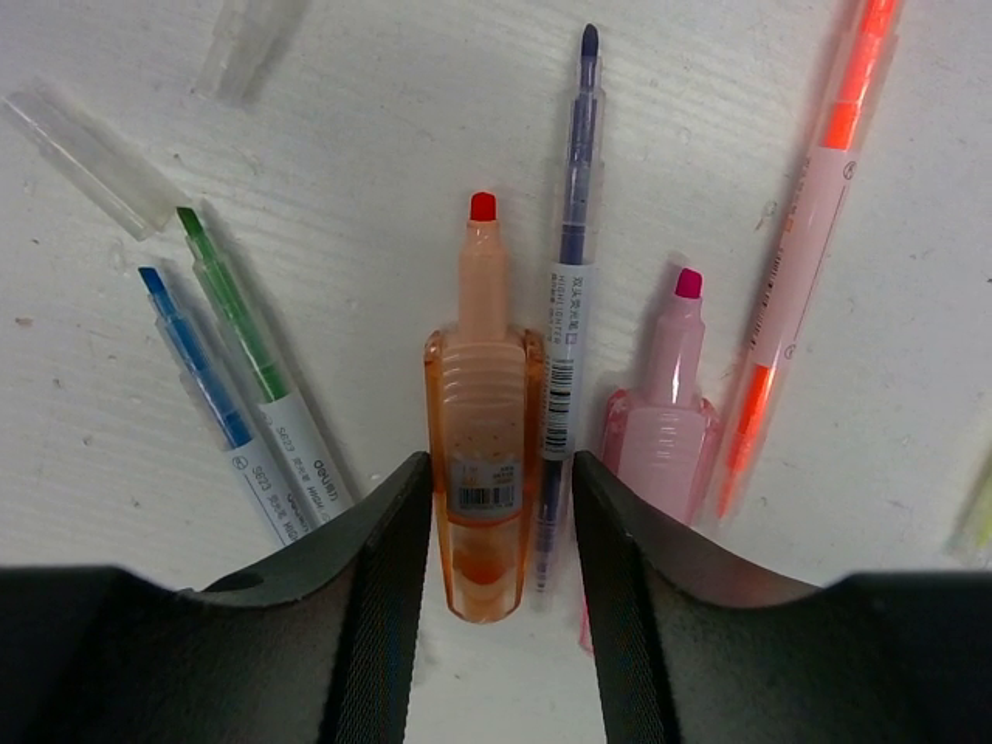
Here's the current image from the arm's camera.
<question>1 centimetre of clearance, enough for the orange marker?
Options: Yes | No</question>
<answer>No</answer>
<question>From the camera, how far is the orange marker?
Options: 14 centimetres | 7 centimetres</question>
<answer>14 centimetres</answer>
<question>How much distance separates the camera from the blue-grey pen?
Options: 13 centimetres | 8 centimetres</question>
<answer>13 centimetres</answer>
